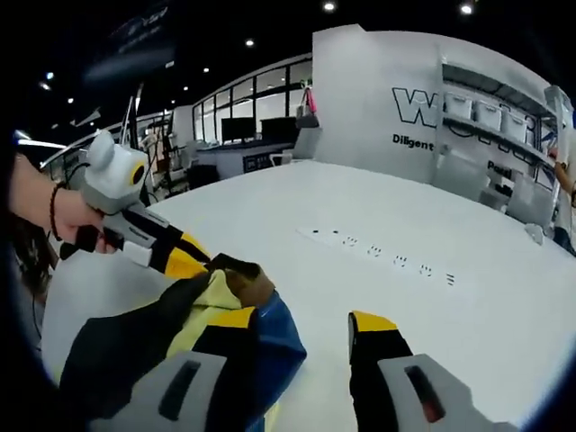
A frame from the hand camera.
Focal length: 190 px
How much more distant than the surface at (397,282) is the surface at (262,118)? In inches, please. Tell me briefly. 139 in more distance.
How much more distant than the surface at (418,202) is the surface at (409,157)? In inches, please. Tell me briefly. 59 in more distance.
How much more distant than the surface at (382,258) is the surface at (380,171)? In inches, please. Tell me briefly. 79 in more distance.
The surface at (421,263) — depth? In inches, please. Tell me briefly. Its depth is about 9 in.
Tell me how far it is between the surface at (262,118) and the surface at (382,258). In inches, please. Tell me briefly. Looks like 172 in.
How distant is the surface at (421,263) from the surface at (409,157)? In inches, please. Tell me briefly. Somewhere around 90 in.
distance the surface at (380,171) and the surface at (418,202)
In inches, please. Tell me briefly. The distance is about 81 in.
